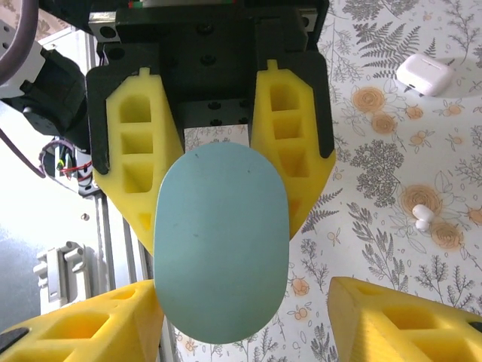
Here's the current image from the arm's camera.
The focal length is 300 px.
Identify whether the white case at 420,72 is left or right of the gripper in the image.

Right

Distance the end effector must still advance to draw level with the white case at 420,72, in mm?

312 millimeters

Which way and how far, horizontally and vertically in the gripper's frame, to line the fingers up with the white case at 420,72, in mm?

221 millimeters right, then 41 millimeters up

